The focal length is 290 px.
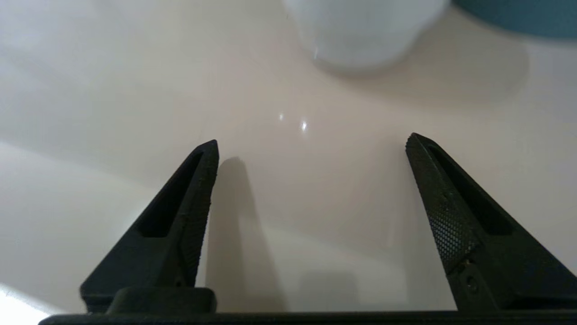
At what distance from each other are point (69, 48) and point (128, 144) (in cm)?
8.9

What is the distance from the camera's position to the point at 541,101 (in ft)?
0.436

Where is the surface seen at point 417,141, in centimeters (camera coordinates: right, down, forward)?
(4.8, -0.8, 11.1)

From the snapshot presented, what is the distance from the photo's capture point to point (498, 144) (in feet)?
0.416

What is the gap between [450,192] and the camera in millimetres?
86

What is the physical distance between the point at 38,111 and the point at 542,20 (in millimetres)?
269

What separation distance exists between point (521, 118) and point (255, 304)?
13.9 centimetres

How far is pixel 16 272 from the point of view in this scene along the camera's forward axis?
0.414ft

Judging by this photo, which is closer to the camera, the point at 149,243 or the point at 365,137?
the point at 149,243

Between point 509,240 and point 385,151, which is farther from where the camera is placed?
point 385,151

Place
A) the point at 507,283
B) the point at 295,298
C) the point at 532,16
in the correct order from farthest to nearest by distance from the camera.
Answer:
the point at 532,16 > the point at 295,298 > the point at 507,283

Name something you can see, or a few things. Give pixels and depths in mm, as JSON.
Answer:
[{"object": "cup", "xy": [360, 31], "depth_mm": 126}]

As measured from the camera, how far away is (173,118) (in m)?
0.151

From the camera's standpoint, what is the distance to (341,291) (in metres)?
0.110

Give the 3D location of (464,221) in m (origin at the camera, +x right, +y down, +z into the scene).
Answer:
(0.046, 0.016, 0.078)

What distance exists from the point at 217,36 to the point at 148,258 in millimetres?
142

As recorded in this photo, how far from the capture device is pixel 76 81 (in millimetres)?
169

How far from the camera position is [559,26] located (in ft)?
0.473
